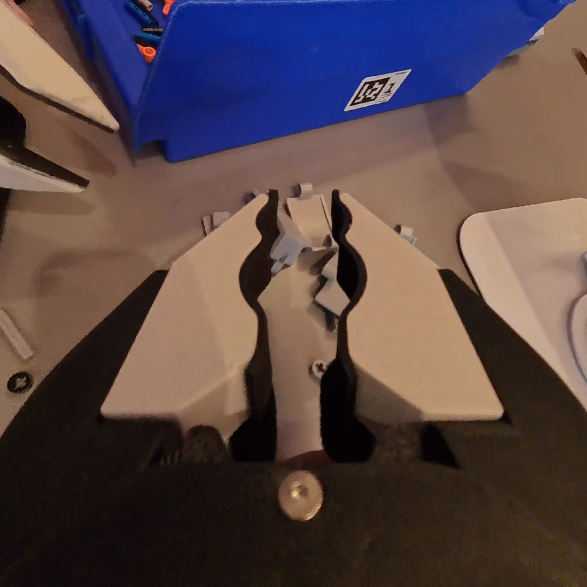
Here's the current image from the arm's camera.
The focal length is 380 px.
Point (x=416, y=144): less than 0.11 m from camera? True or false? false
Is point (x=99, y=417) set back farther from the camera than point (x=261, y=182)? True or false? false
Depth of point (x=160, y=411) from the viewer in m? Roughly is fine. ~0.07 m
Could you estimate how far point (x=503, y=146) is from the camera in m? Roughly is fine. ~0.29 m
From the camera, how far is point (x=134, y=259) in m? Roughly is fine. ~0.18 m
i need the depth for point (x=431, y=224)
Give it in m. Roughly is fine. ~0.24 m
